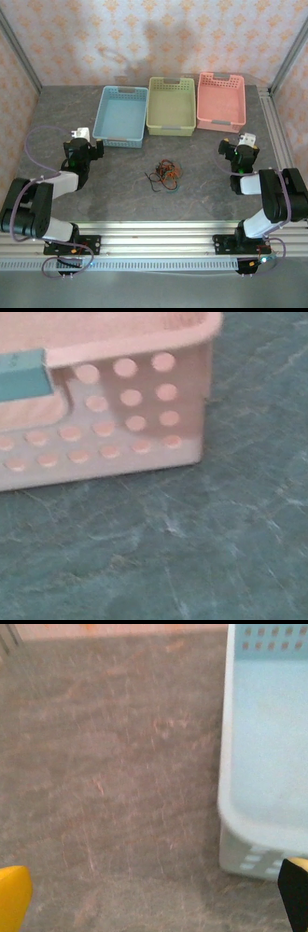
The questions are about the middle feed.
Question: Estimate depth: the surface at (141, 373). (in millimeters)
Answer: 155 mm

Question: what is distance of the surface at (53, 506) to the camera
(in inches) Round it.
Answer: 8 in

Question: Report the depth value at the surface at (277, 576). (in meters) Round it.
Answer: 0.17 m

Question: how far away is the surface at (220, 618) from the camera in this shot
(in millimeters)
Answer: 164 mm

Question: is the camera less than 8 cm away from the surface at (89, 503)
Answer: No

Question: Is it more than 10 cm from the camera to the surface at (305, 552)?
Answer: Yes

